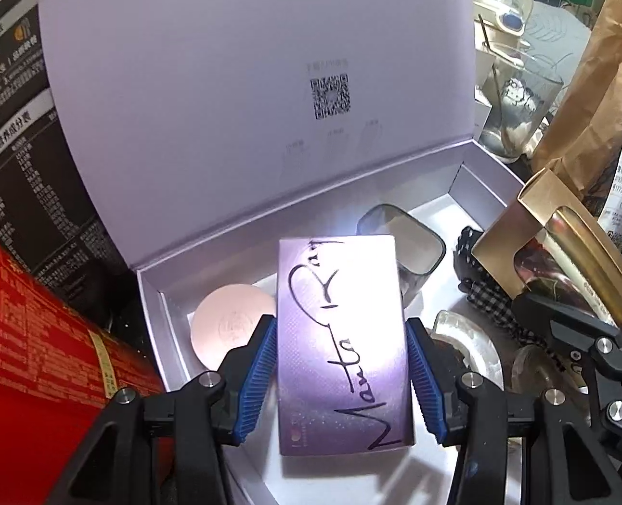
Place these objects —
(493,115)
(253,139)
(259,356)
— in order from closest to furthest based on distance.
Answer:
(259,356)
(253,139)
(493,115)

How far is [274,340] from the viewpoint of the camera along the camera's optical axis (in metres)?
0.110

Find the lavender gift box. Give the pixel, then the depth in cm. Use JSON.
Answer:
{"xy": [484, 183], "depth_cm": 17.8}

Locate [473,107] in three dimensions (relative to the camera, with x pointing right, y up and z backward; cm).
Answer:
(10.6, 9.7, -15.7)

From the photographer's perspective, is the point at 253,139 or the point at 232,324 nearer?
the point at 253,139

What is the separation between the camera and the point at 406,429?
0.090m

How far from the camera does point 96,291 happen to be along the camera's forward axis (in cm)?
13.2

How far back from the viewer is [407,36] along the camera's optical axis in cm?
11.2

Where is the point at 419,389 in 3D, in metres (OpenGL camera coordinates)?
(0.036, -0.047, -0.088)

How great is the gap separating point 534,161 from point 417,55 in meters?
0.214

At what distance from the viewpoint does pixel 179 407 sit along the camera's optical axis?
0.066m

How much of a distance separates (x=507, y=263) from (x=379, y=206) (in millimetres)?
71

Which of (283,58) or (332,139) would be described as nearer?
(283,58)

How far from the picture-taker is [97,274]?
0.416 feet

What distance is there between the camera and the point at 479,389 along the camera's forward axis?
0.220ft

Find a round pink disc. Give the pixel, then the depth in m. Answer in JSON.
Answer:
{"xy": [224, 325], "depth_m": 0.139}

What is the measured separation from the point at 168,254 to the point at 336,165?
0.090 metres

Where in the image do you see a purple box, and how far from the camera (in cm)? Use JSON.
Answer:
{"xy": [342, 344], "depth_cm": 10.6}

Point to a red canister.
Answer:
[26,354]

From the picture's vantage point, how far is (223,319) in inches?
5.54

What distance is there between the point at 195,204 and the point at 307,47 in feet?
0.265
